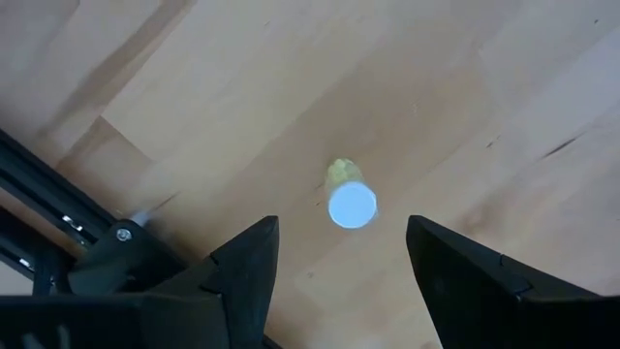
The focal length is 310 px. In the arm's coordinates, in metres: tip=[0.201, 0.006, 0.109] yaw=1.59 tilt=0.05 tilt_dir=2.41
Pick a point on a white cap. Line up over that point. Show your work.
White cap: at (352, 207)
Going straight down, the gripper lands at: (321, 150)
Error right in the picture ≈ 0.014 m
Error up in the picture ≈ -0.019 m
Picture right, in the arm's axes = (cos(yaw), sin(yaw)) = (cos(1.59), sin(1.59)) = (-0.019, 1.000)
Picture up, in the arm's axes = (-sin(yaw), cos(yaw)) = (-1.000, -0.019)
Move = error right * picture right + error up * picture up = 0.014 * (-0.019, 1.000) + (-0.019) * (-1.000, -0.019) = (0.019, 0.014) m
Target = tip + move = (0.201, 0.006) + (0.019, 0.014) = (0.220, 0.020) m
Distance to move = sqrt(0.019^2 + 0.014^2) = 0.024 m
Already lined up (within 0.02 m)? 0.024 >= 0.02, so no
